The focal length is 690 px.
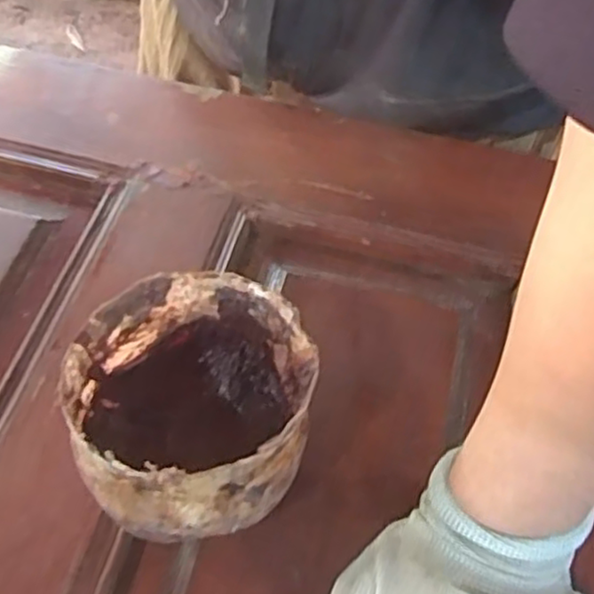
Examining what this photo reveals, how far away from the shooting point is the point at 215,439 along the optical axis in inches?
12.22

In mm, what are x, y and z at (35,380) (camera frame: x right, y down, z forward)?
(-127, 40, 336)

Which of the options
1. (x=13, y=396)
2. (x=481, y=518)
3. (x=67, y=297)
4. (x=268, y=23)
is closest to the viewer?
(x=481, y=518)

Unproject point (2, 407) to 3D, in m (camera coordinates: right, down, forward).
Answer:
(-0.140, 0.052, 0.329)

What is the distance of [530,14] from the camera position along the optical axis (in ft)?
0.46

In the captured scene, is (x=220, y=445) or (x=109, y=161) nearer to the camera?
(x=220, y=445)

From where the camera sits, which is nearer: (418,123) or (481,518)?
(481,518)

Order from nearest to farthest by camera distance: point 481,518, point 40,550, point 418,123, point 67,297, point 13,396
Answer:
point 481,518 < point 40,550 < point 13,396 < point 67,297 < point 418,123

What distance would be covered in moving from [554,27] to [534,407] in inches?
4.48

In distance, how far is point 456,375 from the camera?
0.36 m

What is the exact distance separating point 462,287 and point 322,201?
0.314 ft

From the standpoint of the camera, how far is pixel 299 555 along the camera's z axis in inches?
11.86

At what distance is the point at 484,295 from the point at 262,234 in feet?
0.44

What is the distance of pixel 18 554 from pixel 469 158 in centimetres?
32.9

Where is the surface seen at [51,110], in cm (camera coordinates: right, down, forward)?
(-15.8, -12.0, 44.3)

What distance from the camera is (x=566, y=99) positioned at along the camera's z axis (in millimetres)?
130

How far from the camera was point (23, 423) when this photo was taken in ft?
1.06

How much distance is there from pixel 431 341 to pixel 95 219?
201 mm

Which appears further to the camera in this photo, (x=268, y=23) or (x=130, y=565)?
(x=268, y=23)

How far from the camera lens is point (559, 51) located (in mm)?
131

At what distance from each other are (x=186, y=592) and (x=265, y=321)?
119 mm

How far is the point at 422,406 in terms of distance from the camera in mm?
341

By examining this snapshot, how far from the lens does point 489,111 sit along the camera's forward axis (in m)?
0.44
